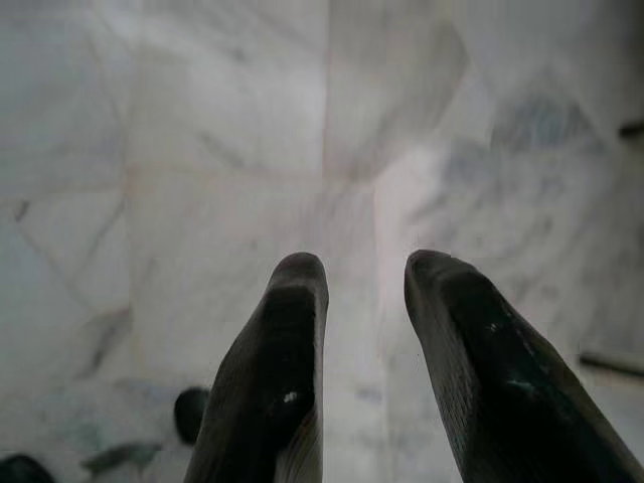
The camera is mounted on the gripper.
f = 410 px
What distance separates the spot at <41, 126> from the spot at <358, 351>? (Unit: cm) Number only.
66
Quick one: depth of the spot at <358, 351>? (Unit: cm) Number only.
66
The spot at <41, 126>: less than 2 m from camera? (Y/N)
Y.
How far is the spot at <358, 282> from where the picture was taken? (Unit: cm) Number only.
67
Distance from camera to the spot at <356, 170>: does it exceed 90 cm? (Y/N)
N.
